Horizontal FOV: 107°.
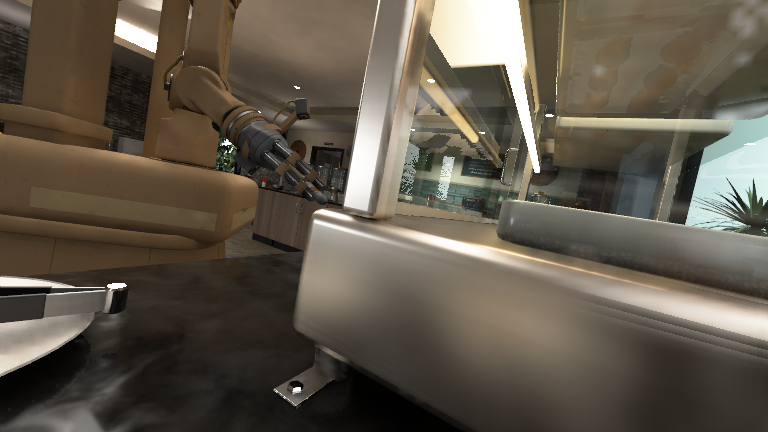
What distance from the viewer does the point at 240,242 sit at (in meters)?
4.211

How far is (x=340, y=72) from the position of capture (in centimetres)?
471.9

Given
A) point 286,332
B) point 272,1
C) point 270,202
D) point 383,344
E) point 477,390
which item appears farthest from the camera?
point 270,202

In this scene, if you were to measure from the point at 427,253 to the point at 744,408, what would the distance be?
0.411ft

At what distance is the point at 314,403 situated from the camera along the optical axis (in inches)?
7.37

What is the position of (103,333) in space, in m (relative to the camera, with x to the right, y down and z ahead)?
(-0.212, 0.089, 0.217)

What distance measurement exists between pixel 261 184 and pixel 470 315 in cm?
927.7

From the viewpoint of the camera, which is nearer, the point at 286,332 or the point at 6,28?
the point at 286,332

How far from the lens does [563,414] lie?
0.125m

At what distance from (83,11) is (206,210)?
41.1 cm

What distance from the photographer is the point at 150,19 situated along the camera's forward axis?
411.4cm

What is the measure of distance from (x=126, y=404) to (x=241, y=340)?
0.278ft

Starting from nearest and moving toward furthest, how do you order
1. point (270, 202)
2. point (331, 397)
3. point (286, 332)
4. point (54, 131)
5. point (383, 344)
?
point (383, 344) < point (331, 397) < point (286, 332) < point (54, 131) < point (270, 202)

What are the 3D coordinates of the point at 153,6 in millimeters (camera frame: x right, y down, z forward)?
(-3001, -2727, 3739)

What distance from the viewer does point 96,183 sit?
0.490 metres

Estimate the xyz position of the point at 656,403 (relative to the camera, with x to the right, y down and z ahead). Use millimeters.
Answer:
(104, 72, 110)

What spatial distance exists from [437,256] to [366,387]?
0.126 m

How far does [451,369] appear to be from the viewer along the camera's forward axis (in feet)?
0.491

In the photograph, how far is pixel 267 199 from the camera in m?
4.390

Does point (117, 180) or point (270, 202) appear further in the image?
point (270, 202)

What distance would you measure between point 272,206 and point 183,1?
3853 mm

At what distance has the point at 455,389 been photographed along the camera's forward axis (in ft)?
0.486

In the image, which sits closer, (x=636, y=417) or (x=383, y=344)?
(x=636, y=417)
